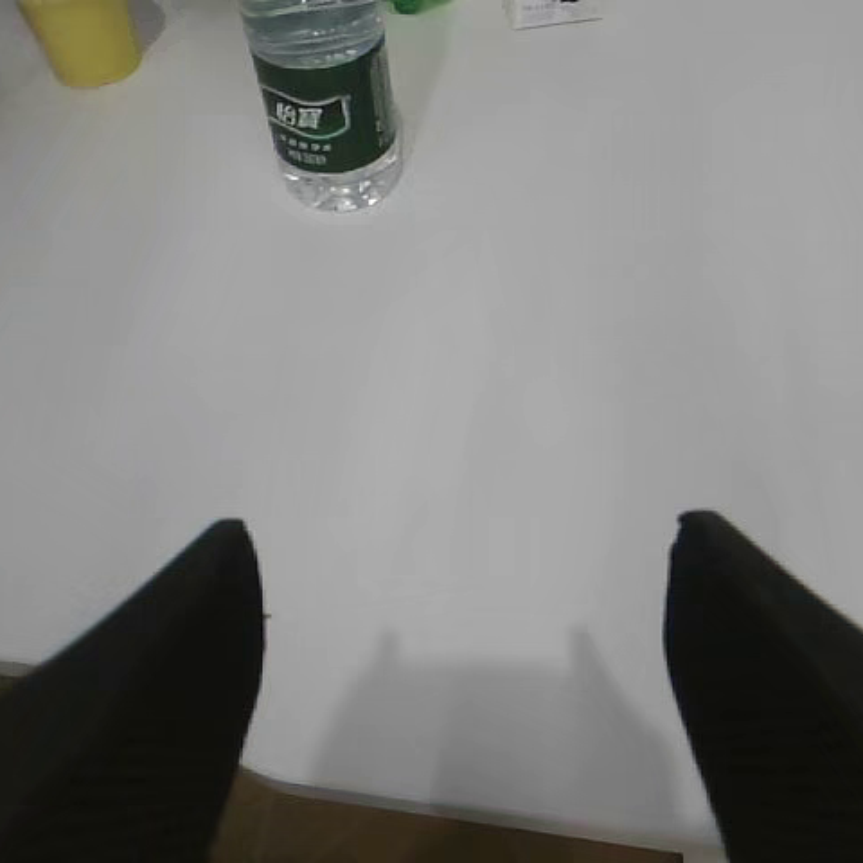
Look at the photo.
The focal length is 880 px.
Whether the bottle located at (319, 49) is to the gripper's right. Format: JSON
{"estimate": false}

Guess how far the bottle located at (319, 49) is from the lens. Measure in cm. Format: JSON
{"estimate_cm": 35.5}

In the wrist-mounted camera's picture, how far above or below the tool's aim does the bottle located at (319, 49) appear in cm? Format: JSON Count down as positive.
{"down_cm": -5.4}

